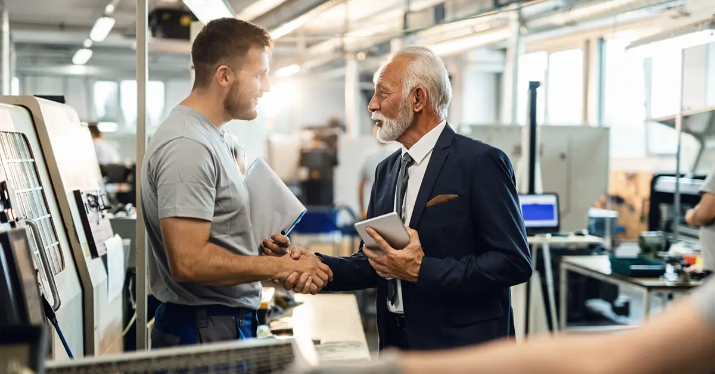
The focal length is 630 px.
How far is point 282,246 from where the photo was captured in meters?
2.13

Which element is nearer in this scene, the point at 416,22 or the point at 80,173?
the point at 80,173

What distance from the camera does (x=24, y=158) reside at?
1.93m

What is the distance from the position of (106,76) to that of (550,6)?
9755 millimetres

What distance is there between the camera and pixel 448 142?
78.9 inches

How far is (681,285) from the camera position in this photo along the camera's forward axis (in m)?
3.89

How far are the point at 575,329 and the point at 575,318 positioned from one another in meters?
0.28

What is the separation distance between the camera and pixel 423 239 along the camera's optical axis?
1.95 metres

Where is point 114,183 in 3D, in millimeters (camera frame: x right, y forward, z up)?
(-2555, 6566, 34)

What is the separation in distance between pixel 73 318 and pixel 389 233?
1.05 m

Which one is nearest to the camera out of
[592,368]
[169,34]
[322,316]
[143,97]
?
[592,368]

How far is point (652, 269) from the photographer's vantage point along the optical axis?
13.4 feet

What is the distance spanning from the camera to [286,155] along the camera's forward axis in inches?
354

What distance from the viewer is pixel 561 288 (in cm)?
529

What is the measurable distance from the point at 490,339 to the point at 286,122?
1462 cm

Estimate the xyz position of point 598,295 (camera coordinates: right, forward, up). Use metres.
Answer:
(2.25, 5.83, -1.01)

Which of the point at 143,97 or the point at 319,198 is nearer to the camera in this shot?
the point at 143,97

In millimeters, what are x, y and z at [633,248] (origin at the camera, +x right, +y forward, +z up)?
(3369, 7648, -747)

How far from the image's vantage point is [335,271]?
2186 mm

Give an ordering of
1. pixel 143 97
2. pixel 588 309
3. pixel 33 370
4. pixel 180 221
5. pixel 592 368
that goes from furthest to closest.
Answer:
pixel 588 309 > pixel 143 97 > pixel 180 221 > pixel 33 370 > pixel 592 368

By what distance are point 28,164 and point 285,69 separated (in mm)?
8454

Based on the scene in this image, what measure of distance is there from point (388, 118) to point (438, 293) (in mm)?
622

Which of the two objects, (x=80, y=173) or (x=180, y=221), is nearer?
(x=180, y=221)
